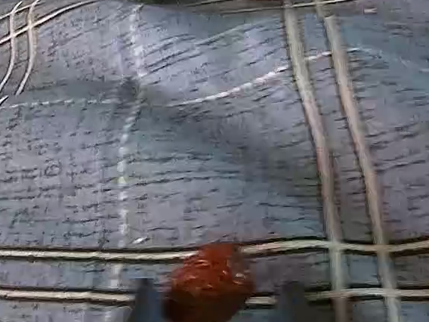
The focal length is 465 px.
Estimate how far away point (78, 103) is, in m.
0.188
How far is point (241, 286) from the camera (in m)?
0.116
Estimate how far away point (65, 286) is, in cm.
14.4
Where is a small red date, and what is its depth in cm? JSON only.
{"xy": [209, 286], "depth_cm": 11.6}
